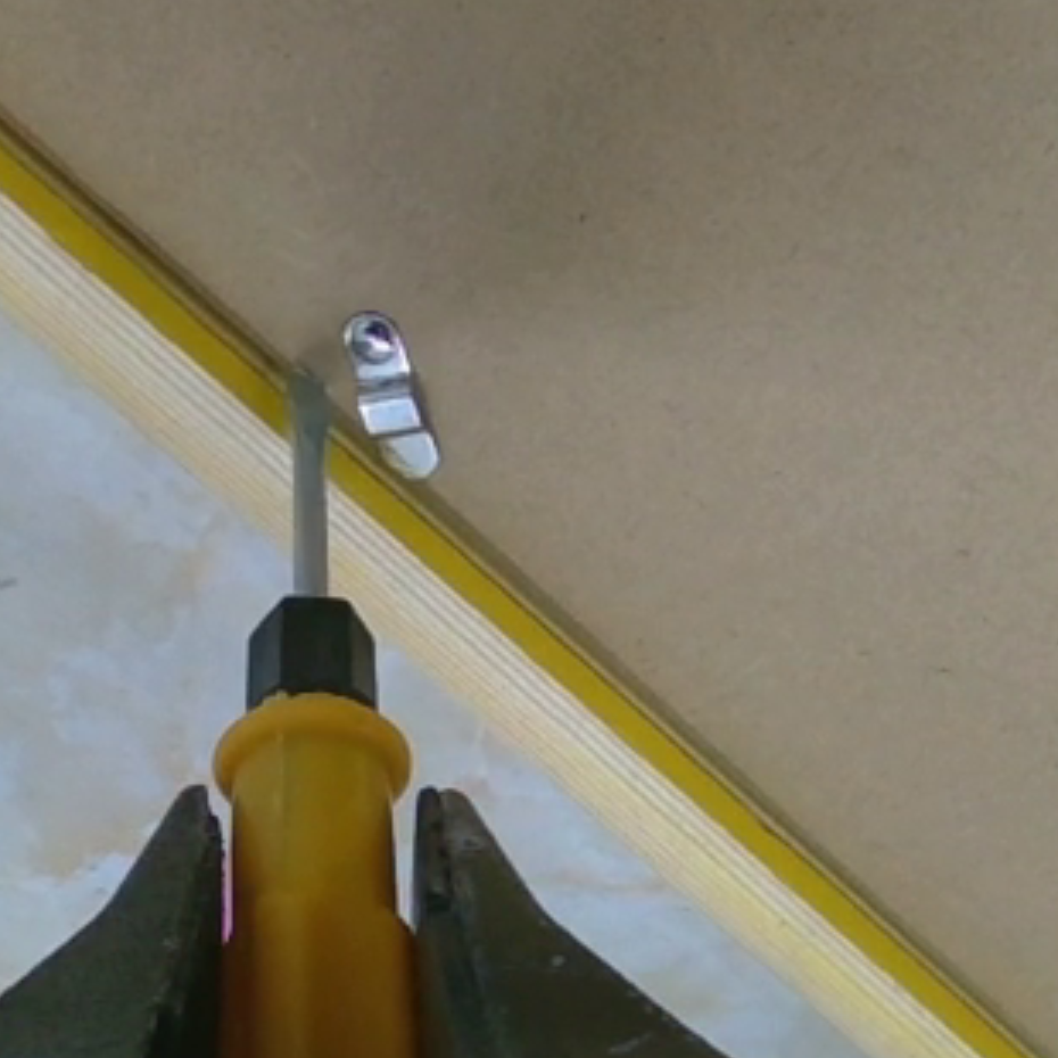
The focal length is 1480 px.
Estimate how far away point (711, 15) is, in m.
0.153
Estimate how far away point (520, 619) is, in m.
0.207
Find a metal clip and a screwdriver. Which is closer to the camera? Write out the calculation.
Metal clip: at (390, 390), depth: about 19.3 cm
Screwdriver: at (322, 950), depth: about 11.7 cm
Depths: 11.7 < 19.3
Closer to the camera: screwdriver
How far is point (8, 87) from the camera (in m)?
0.183
